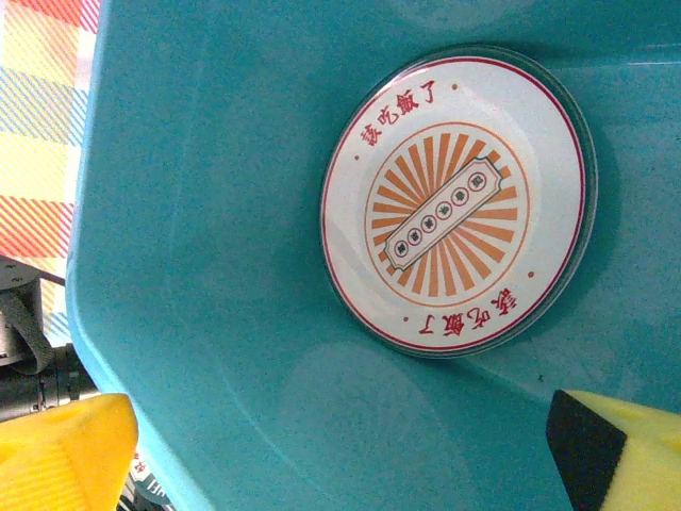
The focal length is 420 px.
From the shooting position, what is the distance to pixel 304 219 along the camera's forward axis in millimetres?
314

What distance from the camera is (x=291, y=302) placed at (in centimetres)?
29.5

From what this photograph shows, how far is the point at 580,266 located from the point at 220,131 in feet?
0.71

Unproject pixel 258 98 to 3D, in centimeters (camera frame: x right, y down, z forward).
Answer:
(-4.9, -10.0, 26.3)

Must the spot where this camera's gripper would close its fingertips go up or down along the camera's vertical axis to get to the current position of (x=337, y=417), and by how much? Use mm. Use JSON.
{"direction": "down", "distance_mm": 34}

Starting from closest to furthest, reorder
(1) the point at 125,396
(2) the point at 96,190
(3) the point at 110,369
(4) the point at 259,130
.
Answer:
(1) the point at 125,396 → (3) the point at 110,369 → (2) the point at 96,190 → (4) the point at 259,130

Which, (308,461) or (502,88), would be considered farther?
(502,88)

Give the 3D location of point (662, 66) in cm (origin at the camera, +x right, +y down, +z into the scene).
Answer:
(15.4, -9.0, 19.5)

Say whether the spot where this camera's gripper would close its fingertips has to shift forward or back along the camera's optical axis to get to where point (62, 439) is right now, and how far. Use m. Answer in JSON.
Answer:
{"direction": "back", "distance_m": 0.022}

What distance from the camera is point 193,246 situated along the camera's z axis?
26.1 centimetres

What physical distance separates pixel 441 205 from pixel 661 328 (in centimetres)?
12.4

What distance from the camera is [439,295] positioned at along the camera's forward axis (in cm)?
25.0

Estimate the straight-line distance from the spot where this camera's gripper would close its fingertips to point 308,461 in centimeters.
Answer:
6.7

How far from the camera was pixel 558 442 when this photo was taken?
0.297 feet

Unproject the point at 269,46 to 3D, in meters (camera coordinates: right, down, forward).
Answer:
(-0.039, -0.126, 0.249)

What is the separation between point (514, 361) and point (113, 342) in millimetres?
212

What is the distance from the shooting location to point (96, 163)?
0.713 feet

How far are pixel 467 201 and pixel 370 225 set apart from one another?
0.233 feet

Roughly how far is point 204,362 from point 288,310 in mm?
90

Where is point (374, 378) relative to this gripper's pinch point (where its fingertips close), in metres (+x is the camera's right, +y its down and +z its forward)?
(0.019, 0.029, 0.128)

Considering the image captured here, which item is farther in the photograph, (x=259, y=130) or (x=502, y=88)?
(x=259, y=130)

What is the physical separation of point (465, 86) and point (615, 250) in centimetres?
11.9

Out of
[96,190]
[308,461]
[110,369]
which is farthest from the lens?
[96,190]

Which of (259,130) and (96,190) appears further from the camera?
(259,130)

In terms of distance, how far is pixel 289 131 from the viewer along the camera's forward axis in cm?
28.6

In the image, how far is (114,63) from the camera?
0.21 meters

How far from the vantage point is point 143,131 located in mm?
228
